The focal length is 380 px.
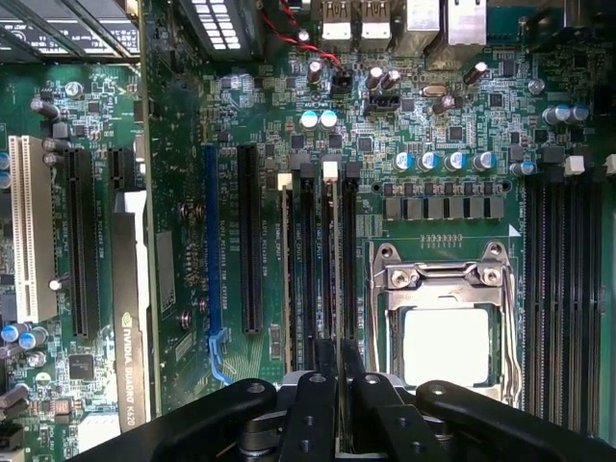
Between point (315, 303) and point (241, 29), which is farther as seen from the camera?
point (315, 303)

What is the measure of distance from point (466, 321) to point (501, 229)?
0.05m

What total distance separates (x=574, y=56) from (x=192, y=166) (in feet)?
0.64

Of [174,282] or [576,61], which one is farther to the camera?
[576,61]

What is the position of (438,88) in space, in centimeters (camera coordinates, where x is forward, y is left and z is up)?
(18.6, -6.5, 7.3)

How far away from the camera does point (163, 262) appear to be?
0.12 meters

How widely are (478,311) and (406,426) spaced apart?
123 millimetres

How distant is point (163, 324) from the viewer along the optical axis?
0.12m

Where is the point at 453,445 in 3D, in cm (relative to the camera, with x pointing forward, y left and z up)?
(9.4, -3.7, -5.2)

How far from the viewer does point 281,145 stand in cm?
18.7

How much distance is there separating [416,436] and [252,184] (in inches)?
5.33

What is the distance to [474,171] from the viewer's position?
7.48 inches

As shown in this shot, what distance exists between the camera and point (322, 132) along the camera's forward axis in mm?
187

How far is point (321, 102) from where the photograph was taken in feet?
0.61

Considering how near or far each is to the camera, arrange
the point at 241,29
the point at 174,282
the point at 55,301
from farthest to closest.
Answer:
the point at 55,301 > the point at 241,29 > the point at 174,282

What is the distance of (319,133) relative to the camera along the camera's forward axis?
7.37 inches

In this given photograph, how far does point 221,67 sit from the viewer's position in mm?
185

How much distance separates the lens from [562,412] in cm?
19.5

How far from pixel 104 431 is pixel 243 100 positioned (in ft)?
0.57

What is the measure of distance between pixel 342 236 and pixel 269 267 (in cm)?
3.9

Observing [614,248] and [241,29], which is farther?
[614,248]

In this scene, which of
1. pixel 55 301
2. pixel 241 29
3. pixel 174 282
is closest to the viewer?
pixel 174 282

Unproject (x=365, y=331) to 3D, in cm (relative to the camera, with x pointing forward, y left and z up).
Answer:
(18.9, -2.9, -4.8)
